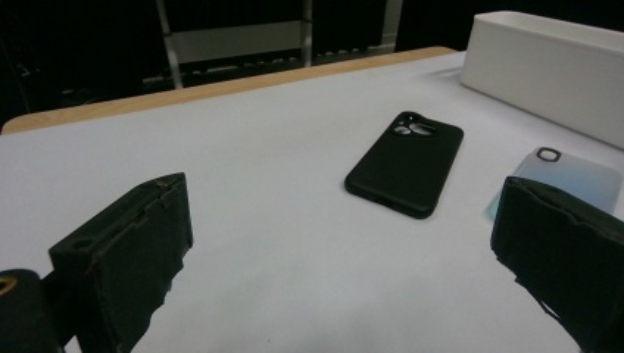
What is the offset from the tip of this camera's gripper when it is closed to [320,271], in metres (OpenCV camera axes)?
(-0.004, 0.055, 0.098)

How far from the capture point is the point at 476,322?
0.614ft

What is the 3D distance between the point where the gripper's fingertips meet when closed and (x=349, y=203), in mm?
155

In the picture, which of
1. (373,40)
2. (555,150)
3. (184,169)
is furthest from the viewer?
(373,40)

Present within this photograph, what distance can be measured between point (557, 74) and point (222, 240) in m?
0.415

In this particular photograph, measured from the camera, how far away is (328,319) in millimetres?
185

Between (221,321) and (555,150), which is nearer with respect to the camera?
(221,321)

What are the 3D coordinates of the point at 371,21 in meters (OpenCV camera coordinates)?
(0.482, -1.261, 2.578)

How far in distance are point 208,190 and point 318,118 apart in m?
0.170

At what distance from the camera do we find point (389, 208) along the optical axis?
264 millimetres

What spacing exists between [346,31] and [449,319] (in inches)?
103.49

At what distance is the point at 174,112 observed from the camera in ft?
1.259

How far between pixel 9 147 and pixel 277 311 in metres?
0.320

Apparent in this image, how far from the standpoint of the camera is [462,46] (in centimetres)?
123.5

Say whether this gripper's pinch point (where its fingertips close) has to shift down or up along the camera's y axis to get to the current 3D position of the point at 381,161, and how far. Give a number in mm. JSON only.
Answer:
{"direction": "up", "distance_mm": 22}

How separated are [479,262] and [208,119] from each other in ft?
1.014

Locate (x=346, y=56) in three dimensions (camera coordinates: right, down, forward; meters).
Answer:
(0.278, -0.969, 2.570)

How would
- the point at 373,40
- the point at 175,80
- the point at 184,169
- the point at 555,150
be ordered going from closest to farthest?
the point at 184,169
the point at 555,150
the point at 175,80
the point at 373,40

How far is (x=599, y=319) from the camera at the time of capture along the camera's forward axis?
6.2 centimetres

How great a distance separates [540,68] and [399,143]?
22.1cm

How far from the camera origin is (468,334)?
0.181 m

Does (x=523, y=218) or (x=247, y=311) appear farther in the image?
(x=247, y=311)

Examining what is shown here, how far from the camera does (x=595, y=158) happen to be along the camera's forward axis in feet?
1.103

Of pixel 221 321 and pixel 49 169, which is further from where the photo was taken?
pixel 49 169

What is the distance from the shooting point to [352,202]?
0.268m

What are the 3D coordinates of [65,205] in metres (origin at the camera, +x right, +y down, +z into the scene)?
(-0.195, 0.022, 0.250)

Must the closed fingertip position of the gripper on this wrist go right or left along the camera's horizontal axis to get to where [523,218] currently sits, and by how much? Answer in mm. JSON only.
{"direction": "right", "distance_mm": 42}
